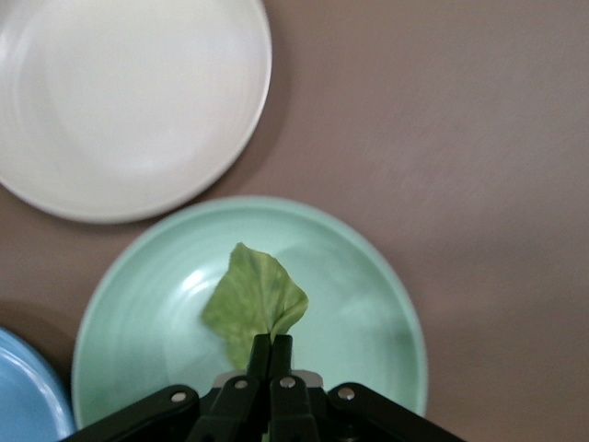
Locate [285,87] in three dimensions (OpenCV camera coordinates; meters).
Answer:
(-0.008, -0.093, 0.246)

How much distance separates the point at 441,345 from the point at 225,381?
0.530 ft

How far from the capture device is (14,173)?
218 millimetres

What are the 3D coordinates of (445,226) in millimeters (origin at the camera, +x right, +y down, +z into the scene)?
(101, 2, 240)

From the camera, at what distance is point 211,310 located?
7.67 inches

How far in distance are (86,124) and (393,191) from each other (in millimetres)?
212

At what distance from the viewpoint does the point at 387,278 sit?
20.8cm

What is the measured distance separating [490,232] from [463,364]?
0.293 ft

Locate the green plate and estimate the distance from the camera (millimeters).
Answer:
(368, 304), 219 millimeters

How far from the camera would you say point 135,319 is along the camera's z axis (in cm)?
21.4

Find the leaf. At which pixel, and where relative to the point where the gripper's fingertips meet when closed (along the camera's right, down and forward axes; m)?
(253,302), offset (-0.009, -0.023, 0.001)

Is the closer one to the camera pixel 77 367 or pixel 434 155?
pixel 77 367

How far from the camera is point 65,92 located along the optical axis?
0.788ft

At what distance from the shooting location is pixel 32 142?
230mm

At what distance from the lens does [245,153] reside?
0.794ft

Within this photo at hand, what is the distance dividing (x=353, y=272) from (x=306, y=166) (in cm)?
7.7

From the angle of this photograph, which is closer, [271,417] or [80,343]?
[271,417]

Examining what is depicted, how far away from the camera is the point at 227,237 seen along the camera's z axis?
0.219 metres

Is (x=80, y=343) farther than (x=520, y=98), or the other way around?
(x=520, y=98)
